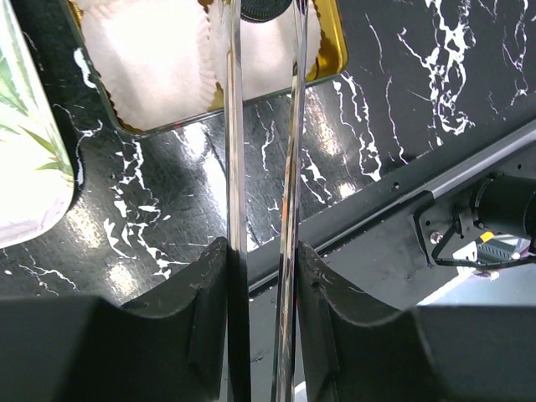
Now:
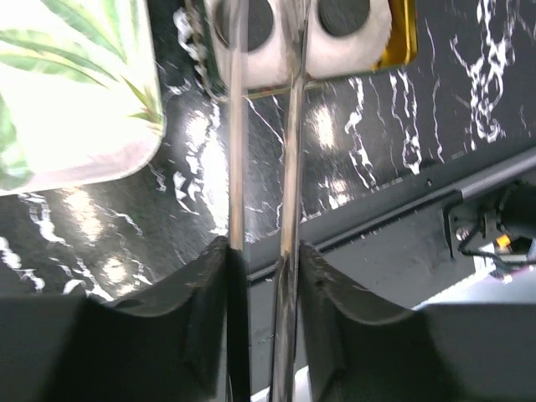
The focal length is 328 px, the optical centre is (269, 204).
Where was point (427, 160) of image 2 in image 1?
[388, 164]
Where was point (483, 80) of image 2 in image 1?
[442, 70]
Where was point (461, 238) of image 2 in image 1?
[436, 242]
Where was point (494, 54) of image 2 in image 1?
[451, 40]
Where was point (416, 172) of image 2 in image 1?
[377, 178]
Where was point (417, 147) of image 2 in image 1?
[375, 153]
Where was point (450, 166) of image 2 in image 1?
[416, 165]
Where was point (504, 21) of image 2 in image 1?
[458, 2]
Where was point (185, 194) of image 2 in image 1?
[118, 240]
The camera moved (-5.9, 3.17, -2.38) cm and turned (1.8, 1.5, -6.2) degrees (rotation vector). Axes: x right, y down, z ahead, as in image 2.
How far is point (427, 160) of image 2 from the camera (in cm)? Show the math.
Match in image 1: (388, 164)
Lens distortion: small
Corrected for the turn = (388, 164) rotated by (-1.8, -1.5, 6.2) degrees = (381, 187)
Parallax in x = 381 - 427 = -46 px
Pixels from centre = 381 - 269 = 112 px
Depth = (focal length * move right - pixels from centre * move ahead) / parallax = (328 * (-5.9) - 112 * (-2.38)) / (-46) = (-1935.2 - (-266.56)) / (-46) = -1668.64 / (-46) = 36.3 cm
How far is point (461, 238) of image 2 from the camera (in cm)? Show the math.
Match in image 1: (436, 242)
Lens distortion: small
Corrected for the turn = (436, 242) rotated by (-1.8, -1.5, 6.2) degrees = (421, 269)
Parallax in x = 421 - 461 = -40 px
Pixels from centre = 421 - 269 = 152 px
Depth = (focal length * move right - pixels from centre * move ahead) / parallax = (328 * (-5.9) - 152 * (-2.38)) / (-40) = (-1935.2 - (-361.76)) / (-40) = -1573.44 / (-40) = 39.3 cm
